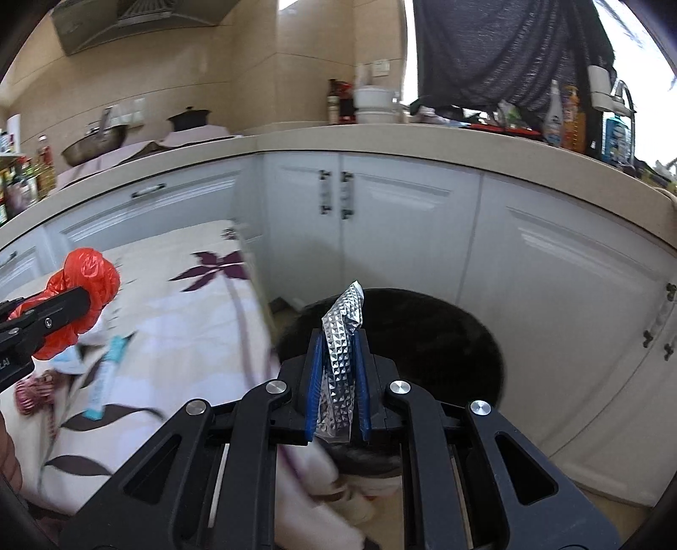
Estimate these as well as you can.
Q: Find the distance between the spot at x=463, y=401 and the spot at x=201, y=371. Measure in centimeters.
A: 31.9
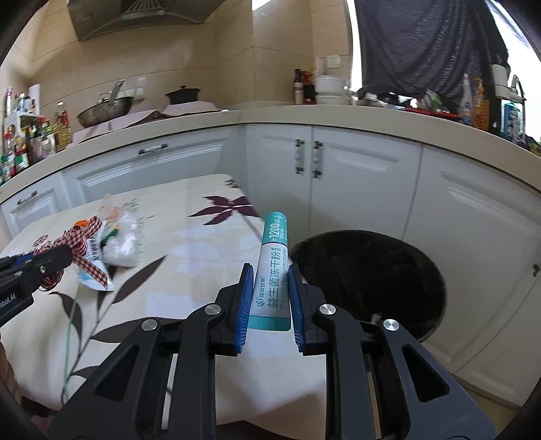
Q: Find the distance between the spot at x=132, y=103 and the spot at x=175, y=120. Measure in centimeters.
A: 38.7
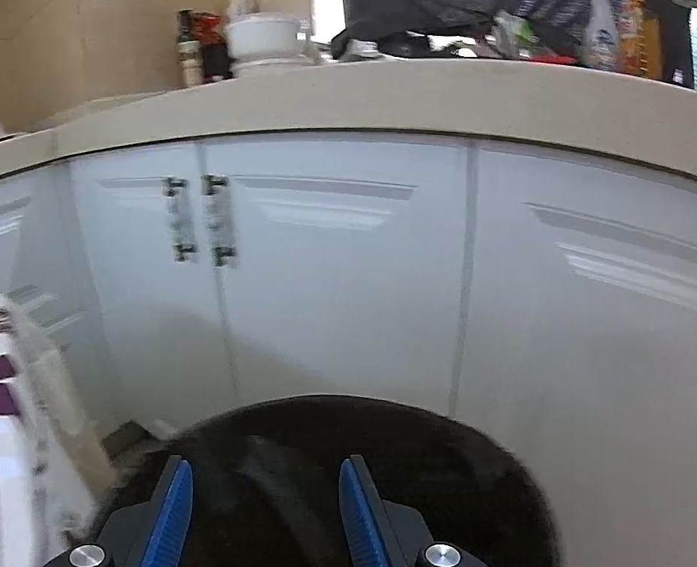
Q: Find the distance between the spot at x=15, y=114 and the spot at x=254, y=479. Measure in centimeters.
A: 131.1
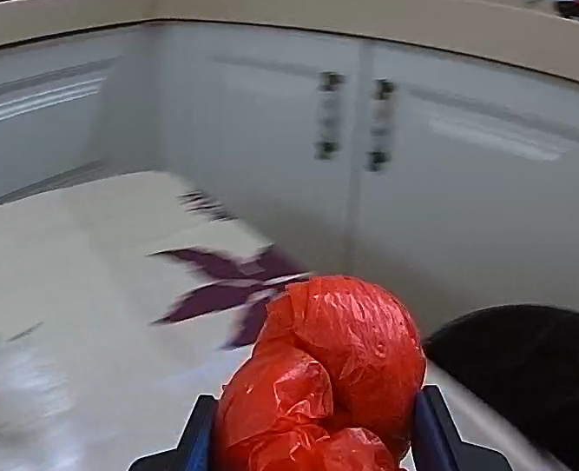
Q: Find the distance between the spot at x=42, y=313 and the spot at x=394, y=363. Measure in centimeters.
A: 25.5
